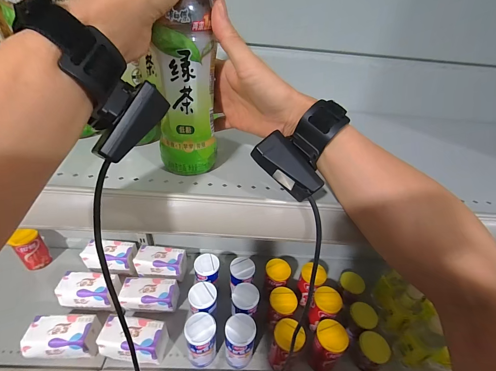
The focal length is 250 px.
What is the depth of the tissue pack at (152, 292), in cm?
65.8
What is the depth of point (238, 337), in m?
0.54
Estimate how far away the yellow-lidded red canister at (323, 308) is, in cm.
64.3
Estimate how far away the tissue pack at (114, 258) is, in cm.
73.7
